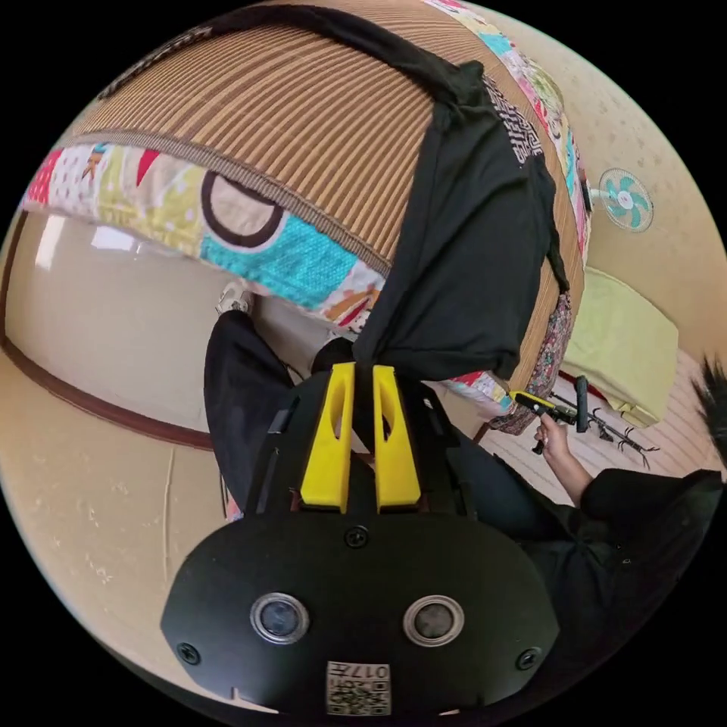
**Tell me which of the surface at 536,391 and the surface at 369,287 sits nearer to the lens. Answer in a sentence.**
The closer one is the surface at 369,287.

**Tell me which of the surface at 521,440 and the surface at 520,424 sits nearer to the lens. Answer in a sentence.**
The closer one is the surface at 520,424.

**Tell me which of the surface at 319,258 and the surface at 539,357 sits nearer to the lens. Answer in a sentence.**
The closer one is the surface at 319,258.

**What depth would a depth sensor at the camera report for the surface at 323,237? Tell me briefly.**
20.2 cm or so.

